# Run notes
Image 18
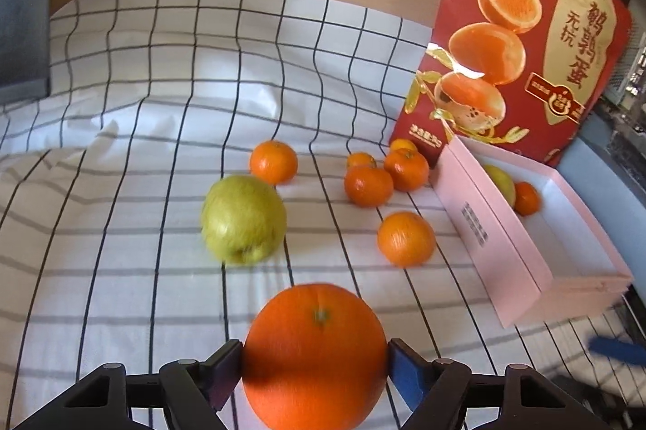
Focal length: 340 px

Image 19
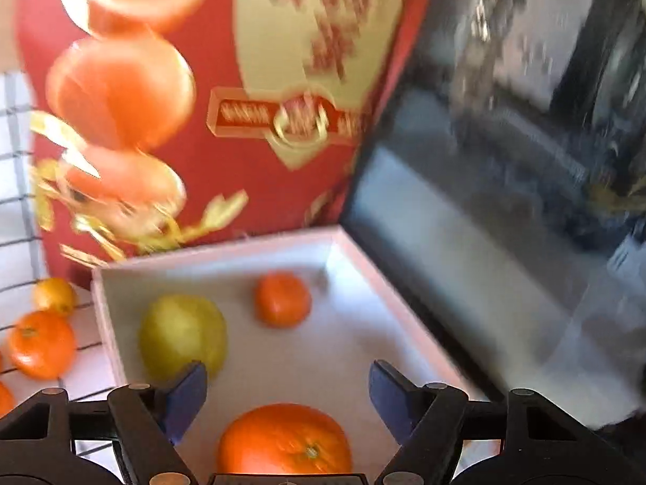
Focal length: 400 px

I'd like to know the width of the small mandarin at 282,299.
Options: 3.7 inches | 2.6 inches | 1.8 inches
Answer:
1.8 inches
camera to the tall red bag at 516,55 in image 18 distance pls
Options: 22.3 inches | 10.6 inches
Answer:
10.6 inches
